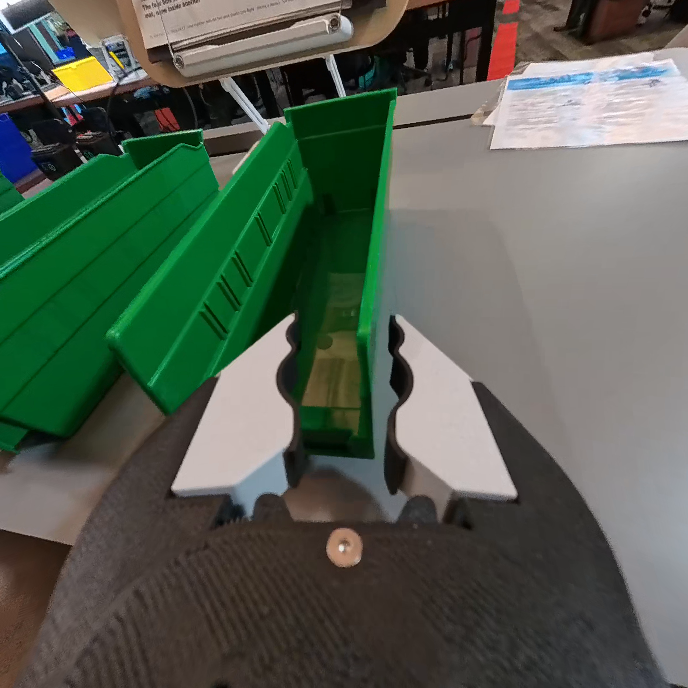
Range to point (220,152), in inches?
About 22.1 in from the camera.
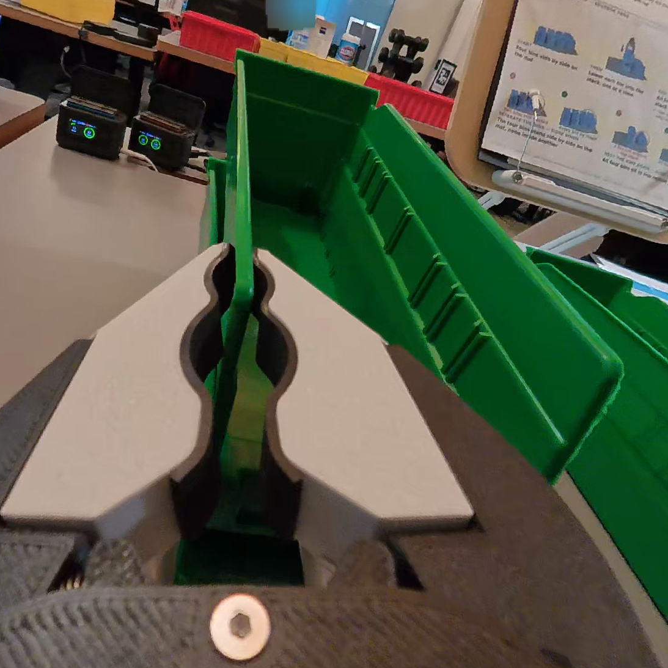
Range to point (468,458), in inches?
About 3.1 in from the camera.
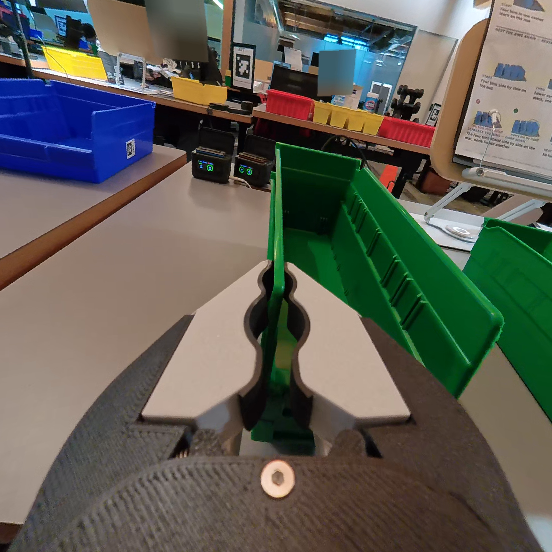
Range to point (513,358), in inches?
About 11.3 in from the camera.
